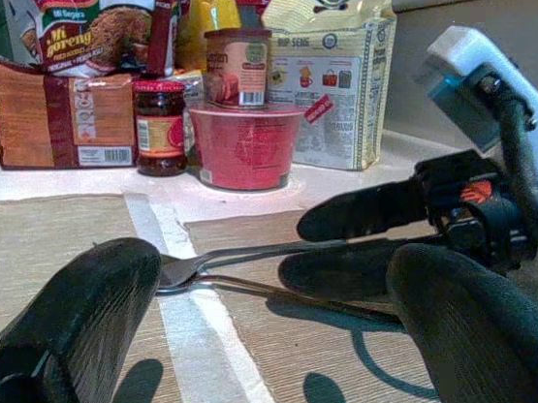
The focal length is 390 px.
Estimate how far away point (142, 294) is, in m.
0.094
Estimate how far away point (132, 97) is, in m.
0.455
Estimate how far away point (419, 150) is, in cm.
51.9
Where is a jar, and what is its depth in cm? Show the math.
Location: (158, 102)
Endpoints: (158, 82), (162, 176)
Size in pixels = sqrt((162 - 158)**2 + (176 - 82)**2) = 94 px
Actual size ~ 10.3 cm
Depth = focal length * actual size / size in pixels = 390 * 10.3 / 94 = 42.7 cm
